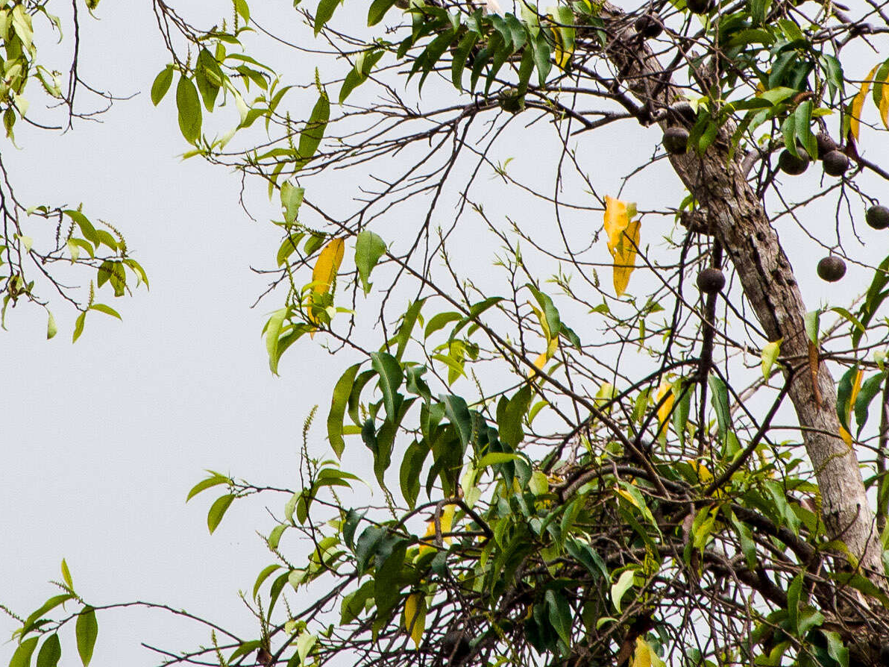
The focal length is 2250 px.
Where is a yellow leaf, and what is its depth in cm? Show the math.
Location: (621, 239)
Endpoints: (617, 198), (623, 295)
Apparent size = √((623 - 617)² + (295 - 198)²) = 97 px
True size ≈ 14.5 cm
Distance = focal length × true size / apparent size = 2250 × 14.5 / 97 = 336.3 cm
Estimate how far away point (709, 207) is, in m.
3.515
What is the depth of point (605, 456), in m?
3.347
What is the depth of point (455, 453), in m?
3.190
